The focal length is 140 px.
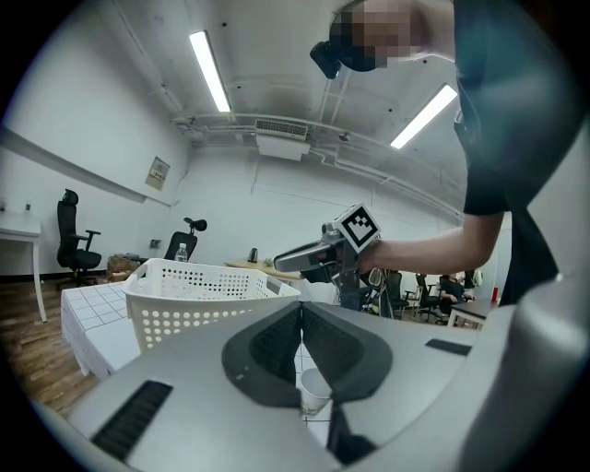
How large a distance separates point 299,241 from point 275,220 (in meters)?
0.625

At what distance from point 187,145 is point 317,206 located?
3.415 m

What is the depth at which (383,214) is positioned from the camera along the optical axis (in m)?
2.896

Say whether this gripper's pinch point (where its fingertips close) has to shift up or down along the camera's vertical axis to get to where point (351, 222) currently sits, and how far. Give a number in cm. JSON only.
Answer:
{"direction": "up", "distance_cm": 7.4}

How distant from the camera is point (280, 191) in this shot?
9.156ft

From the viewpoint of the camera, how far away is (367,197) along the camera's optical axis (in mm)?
2902

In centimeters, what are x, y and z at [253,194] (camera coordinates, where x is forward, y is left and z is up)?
(274.9, 87.8, 83.7)

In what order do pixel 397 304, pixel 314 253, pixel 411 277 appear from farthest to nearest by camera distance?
pixel 411 277 > pixel 397 304 > pixel 314 253

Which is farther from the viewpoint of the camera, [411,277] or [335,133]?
[411,277]

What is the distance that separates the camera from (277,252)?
269.5 centimetres

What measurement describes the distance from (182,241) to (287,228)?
5.958 feet

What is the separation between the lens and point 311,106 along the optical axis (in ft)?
6.376

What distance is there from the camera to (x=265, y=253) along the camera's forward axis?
2.677 metres

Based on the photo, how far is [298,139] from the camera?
2206 mm

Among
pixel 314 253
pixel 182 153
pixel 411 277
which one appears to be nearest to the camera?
pixel 314 253

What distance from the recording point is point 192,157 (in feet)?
8.901

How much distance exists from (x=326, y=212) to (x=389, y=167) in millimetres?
2013

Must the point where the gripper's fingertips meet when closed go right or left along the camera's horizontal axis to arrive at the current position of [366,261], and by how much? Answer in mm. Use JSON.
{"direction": "right", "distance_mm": 121}

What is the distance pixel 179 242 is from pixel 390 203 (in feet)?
13.219

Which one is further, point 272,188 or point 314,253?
point 272,188

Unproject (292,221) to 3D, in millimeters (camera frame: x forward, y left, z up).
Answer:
(2757, 75, 272)

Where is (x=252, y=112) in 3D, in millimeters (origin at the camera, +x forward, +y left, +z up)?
(2184, 888, 2460)

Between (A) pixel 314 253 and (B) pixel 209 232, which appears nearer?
(A) pixel 314 253

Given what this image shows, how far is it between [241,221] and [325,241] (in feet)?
8.912

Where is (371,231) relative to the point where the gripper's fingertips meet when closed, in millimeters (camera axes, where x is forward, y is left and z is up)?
(111, -121, 59)

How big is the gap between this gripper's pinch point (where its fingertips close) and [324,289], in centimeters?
285.5

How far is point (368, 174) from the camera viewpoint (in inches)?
100.41
